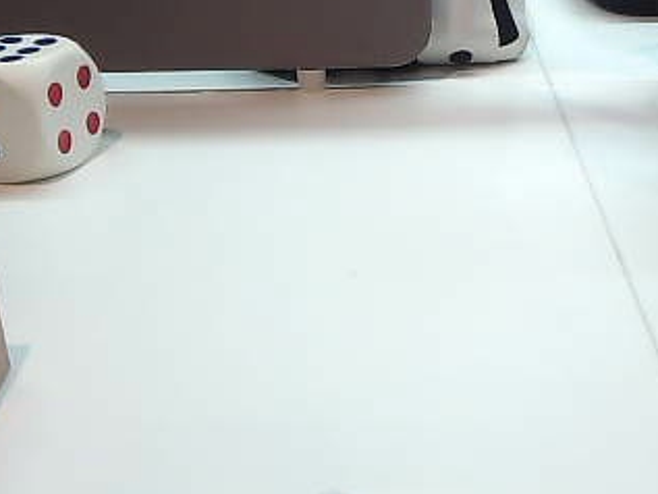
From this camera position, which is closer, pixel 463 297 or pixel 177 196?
pixel 463 297

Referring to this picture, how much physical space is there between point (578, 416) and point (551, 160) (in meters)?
0.267

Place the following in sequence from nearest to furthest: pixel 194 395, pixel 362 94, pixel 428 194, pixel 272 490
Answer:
pixel 272 490
pixel 194 395
pixel 428 194
pixel 362 94

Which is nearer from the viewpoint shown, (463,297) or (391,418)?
(391,418)

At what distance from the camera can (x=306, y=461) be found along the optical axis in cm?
38.0

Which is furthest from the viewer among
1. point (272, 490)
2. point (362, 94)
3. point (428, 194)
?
point (362, 94)

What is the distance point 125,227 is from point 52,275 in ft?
0.197

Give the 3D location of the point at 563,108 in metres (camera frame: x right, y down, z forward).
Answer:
(0.180, -0.105, 0.707)

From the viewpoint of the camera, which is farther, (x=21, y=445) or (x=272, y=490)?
(x=21, y=445)

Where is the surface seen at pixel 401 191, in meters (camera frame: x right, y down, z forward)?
(0.046, -0.034, 0.594)

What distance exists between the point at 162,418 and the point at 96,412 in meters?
0.029

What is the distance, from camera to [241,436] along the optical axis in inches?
15.59

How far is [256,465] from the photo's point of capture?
1.247 ft

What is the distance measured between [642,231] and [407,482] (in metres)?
0.238

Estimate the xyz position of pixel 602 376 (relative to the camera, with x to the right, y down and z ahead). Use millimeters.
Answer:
(119, 57, 411)

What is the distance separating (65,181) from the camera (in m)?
0.641

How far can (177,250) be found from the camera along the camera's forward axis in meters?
0.542

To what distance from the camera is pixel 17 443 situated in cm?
40.5

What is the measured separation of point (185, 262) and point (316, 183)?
0.118m

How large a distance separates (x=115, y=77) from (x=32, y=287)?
0.358 metres

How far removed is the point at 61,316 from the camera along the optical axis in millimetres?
489

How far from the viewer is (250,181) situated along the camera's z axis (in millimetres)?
622

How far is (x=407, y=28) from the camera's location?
2.441ft
